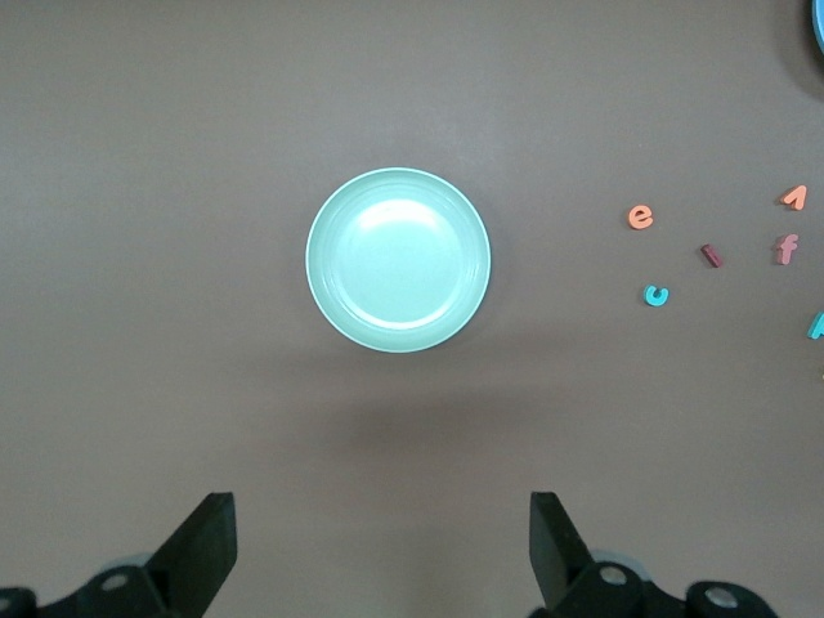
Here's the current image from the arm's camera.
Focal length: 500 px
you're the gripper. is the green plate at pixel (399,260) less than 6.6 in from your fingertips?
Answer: no
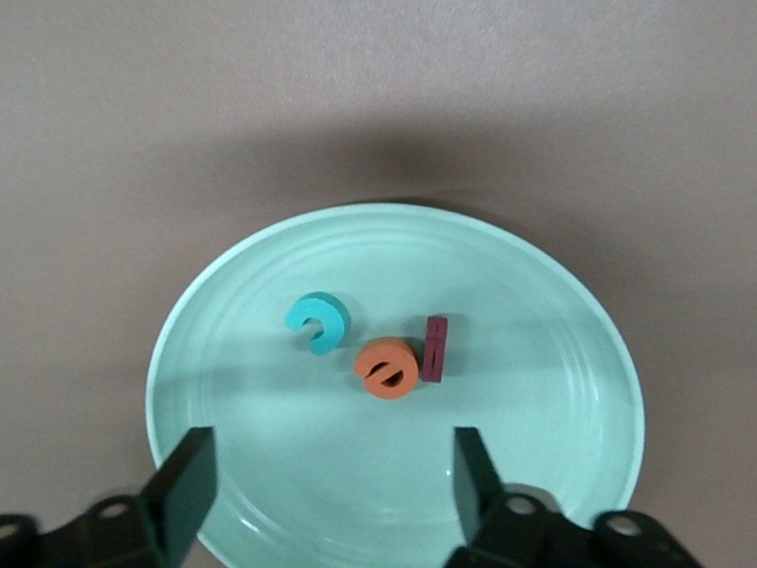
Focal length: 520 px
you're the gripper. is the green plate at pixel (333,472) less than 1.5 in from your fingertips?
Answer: no
